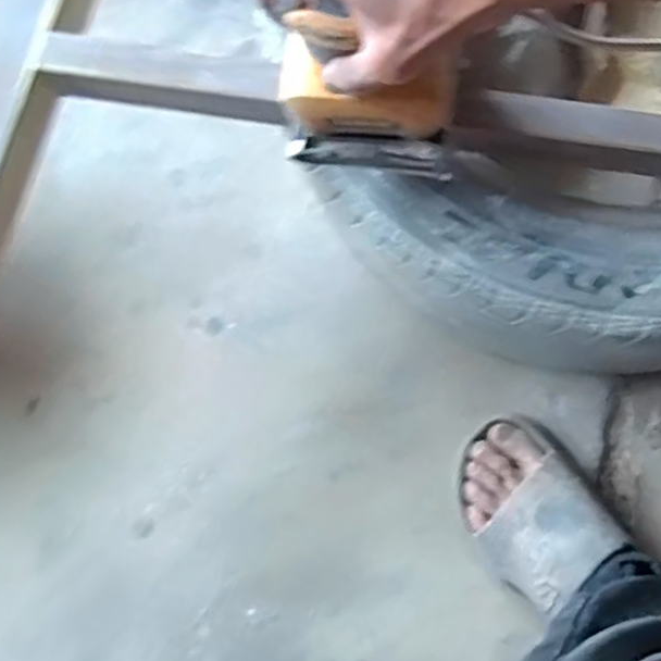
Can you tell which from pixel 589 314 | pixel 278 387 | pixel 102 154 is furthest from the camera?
pixel 102 154

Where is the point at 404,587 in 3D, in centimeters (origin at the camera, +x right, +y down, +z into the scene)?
(6.9, 21.7, 67.4)

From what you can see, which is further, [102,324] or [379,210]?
[102,324]

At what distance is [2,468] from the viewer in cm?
76.5

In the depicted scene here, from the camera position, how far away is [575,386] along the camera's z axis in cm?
66.5

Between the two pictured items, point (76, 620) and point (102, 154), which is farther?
point (102, 154)

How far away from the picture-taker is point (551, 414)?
26.39 inches

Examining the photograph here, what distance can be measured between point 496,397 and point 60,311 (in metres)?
0.425

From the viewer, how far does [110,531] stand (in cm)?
73.6

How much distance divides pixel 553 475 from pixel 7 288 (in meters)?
0.551

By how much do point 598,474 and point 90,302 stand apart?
0.507 meters

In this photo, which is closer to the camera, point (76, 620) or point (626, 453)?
point (626, 453)

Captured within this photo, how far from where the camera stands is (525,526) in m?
0.604

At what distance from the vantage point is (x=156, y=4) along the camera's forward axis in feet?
2.745

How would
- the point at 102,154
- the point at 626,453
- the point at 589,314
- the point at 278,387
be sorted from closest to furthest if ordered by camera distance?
the point at 589,314
the point at 626,453
the point at 278,387
the point at 102,154

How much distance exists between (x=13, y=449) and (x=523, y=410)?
0.465 meters

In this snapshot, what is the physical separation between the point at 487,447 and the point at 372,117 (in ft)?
1.059

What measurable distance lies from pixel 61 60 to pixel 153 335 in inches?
11.35

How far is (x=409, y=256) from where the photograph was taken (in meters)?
0.529

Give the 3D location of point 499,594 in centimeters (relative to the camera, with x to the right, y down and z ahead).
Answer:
(14.8, 22.2, 65.5)

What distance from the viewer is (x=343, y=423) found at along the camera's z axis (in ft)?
2.349

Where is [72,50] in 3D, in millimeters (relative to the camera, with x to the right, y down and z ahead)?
(-178, -199, 547)

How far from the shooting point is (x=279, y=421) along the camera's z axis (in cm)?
72.5
